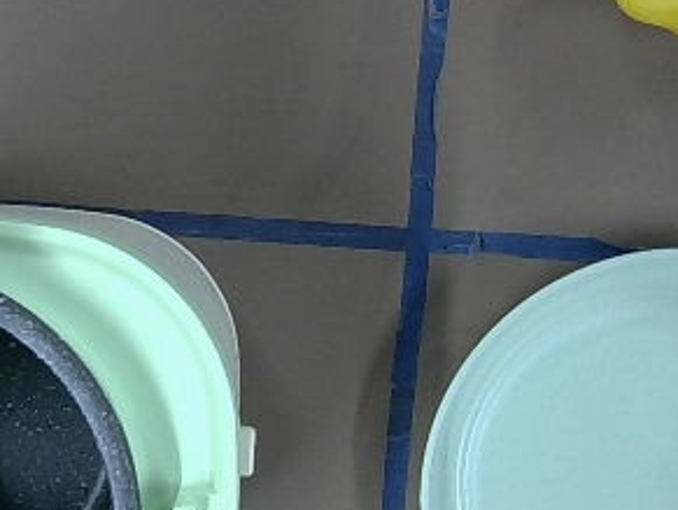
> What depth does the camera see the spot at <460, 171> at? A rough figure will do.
44 cm, roughly.
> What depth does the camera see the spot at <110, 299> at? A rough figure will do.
27 cm, roughly.
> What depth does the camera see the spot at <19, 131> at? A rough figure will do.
43 cm, roughly.
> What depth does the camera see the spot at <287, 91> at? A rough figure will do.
44 cm, roughly.
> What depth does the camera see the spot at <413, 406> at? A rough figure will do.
45 cm, roughly.
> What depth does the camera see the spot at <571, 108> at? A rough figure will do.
44 cm, roughly.
